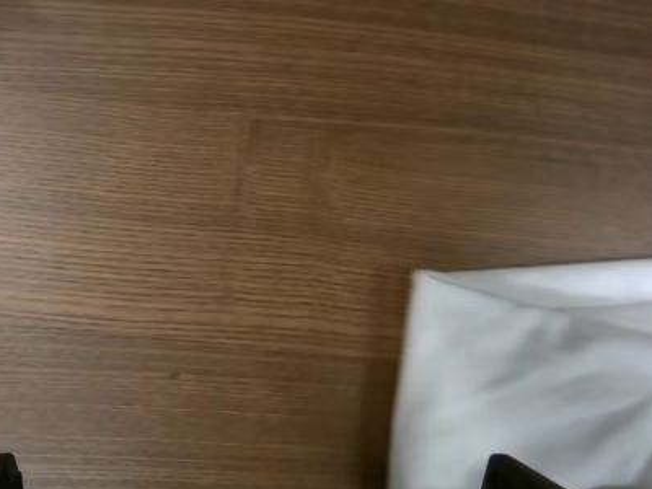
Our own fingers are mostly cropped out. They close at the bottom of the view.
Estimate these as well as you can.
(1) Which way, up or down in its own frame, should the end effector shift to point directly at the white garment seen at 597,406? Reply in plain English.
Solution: It's down in the gripper's frame.
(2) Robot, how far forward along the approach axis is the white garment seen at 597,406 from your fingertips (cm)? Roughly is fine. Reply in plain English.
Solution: Still 14 centimeters.
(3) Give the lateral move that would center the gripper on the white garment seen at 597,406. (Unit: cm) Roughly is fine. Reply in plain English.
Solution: About 17 centimeters to the right, I think.
